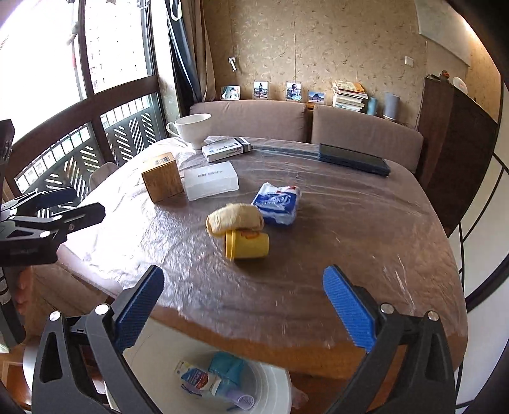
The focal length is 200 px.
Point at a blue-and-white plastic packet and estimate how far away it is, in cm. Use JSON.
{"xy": [276, 203], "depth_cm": 23.0}
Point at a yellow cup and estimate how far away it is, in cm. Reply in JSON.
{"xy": [242, 243], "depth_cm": 19.2}
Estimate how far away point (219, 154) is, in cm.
38.1
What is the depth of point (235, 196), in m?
0.293
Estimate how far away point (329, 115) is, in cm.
116.2
